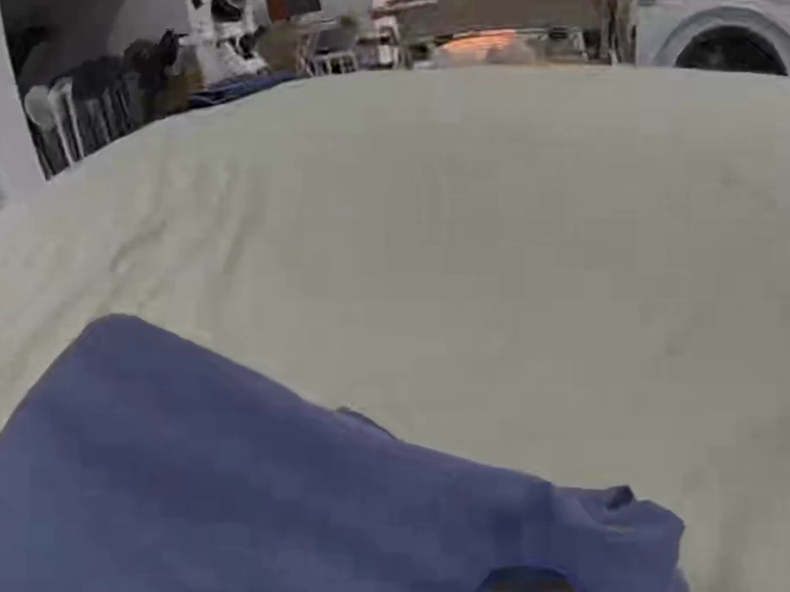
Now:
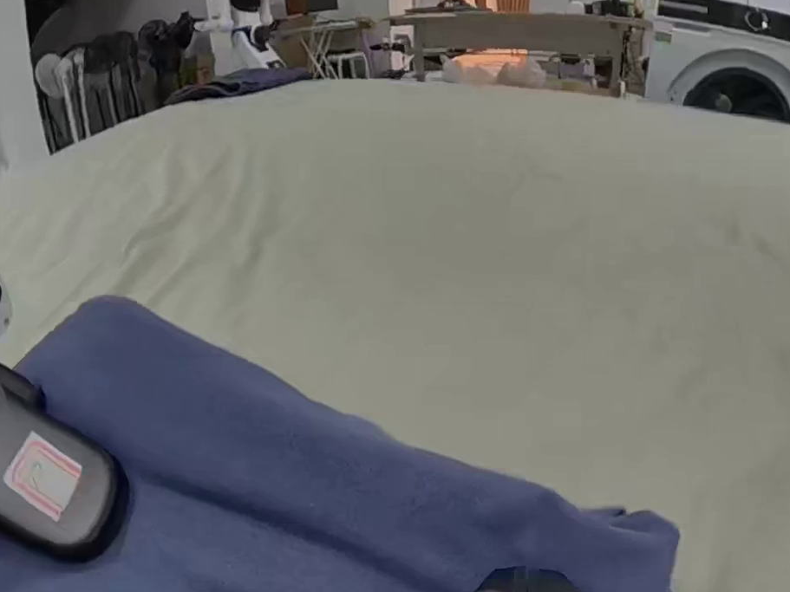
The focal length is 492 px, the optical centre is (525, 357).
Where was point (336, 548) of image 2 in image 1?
[330, 539]
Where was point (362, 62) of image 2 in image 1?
[351, 59]
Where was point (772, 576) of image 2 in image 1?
[787, 540]
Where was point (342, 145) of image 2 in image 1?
[326, 138]
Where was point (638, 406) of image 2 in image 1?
[633, 366]
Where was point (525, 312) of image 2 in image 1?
[511, 281]
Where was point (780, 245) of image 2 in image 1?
[778, 194]
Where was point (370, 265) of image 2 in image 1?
[354, 251]
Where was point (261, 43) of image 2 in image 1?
[247, 51]
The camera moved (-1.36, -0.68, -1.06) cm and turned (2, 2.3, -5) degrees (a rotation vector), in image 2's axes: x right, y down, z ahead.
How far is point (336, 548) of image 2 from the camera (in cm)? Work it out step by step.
Same point in image 1: (330, 539)
Lens distortion: too large to triangulate
Estimated depth ≈ 18.0 cm
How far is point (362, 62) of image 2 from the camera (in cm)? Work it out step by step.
Same point in image 1: (351, 59)
Lens distortion: too large to triangulate
Estimated depth ≈ 369.6 cm
